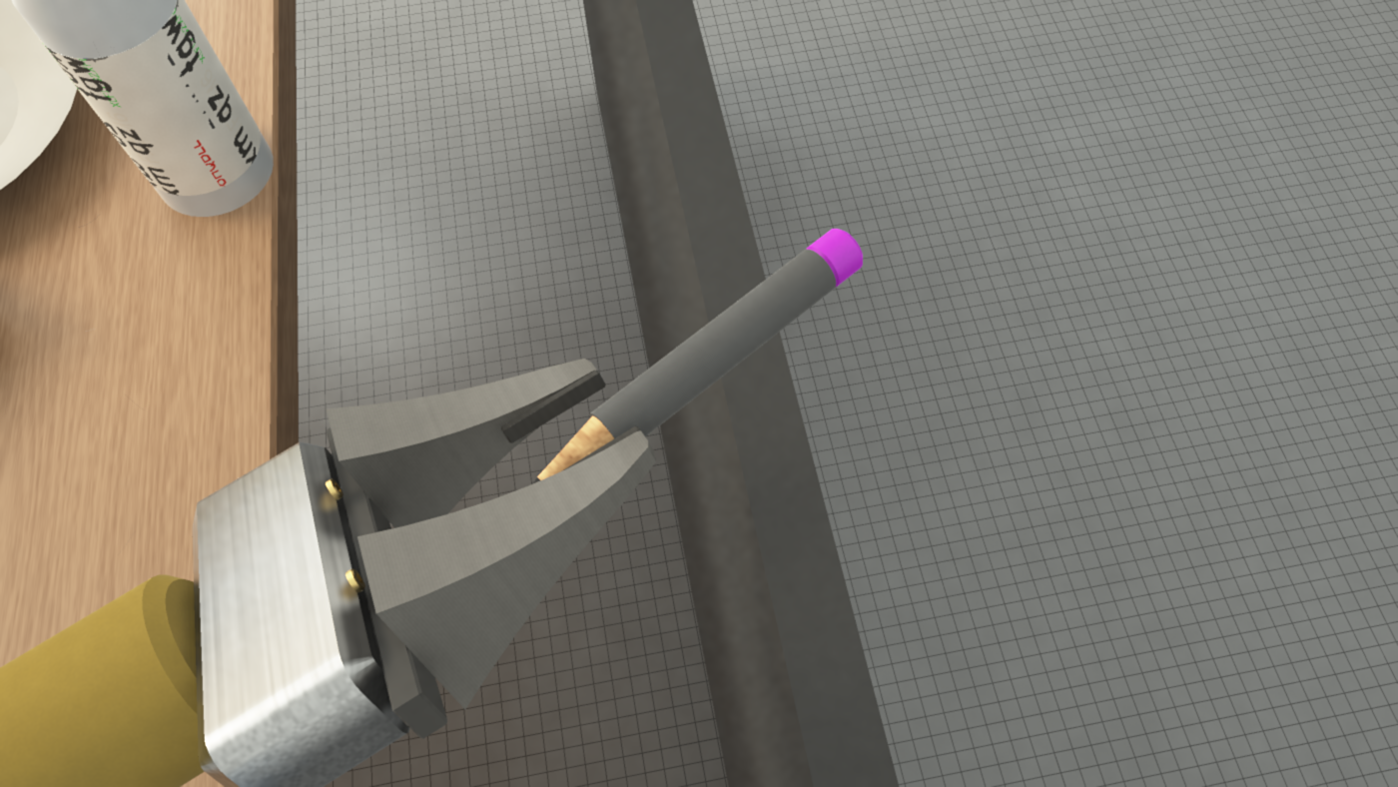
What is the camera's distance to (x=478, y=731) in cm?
93.7

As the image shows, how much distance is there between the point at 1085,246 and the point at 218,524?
1.11m

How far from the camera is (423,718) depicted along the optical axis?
18.7cm

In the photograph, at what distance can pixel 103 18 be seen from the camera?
1.189ft

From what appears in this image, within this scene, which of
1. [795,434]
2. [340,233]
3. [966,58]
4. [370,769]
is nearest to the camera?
[795,434]

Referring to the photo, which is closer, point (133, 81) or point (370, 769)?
point (133, 81)

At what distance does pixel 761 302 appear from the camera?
0.23 m

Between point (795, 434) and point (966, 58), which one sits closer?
point (795, 434)

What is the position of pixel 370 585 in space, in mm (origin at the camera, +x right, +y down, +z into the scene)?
(-62, 36, 193)

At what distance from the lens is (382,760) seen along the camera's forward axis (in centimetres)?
92.7

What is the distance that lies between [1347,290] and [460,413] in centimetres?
119.1

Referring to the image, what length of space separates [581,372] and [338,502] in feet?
0.21

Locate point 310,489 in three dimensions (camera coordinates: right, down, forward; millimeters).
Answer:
(-88, 22, 232)

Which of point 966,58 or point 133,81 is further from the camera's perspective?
point 966,58

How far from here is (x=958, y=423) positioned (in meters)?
1.07

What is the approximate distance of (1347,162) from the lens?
1.22 meters

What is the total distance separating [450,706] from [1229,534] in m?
0.77

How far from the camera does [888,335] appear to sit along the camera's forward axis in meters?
1.12

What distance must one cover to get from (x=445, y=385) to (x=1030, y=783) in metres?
0.70

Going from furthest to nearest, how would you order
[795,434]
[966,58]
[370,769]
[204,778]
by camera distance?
[966,58]
[370,769]
[204,778]
[795,434]

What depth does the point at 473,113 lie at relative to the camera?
4.213 feet

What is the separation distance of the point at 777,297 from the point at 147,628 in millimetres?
149

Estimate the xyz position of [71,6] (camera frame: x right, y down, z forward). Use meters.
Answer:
(-0.219, -0.135, 0.357)
